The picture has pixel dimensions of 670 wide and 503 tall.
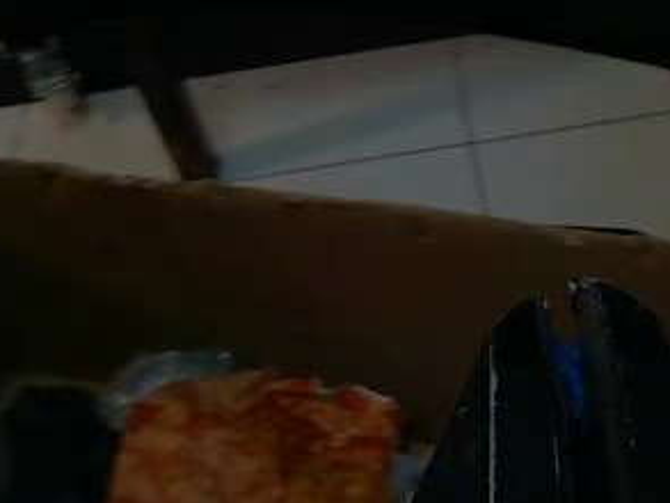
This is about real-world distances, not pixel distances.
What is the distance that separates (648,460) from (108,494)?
297 mm

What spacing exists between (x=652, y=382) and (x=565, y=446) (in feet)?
0.037

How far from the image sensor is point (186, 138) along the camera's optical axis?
3.397 feet

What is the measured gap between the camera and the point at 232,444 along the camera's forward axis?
1.071 ft

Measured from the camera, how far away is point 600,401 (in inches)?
3.21

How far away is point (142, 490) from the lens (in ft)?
1.065

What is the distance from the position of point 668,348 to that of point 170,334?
0.350 metres

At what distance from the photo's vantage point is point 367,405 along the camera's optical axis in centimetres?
36.7

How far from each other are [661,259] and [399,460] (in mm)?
122

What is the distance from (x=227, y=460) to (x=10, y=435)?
3.23 inches

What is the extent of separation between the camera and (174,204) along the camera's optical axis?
35.9cm

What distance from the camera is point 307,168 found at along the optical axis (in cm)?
109.6

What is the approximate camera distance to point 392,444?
0.348 metres

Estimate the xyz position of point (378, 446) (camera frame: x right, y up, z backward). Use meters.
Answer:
(0.016, -0.070, -0.344)

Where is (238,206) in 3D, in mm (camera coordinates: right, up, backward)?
(-34, 17, -349)

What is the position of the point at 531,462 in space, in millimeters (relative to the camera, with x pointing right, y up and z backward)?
(16, -17, -75)

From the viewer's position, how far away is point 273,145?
1130 millimetres
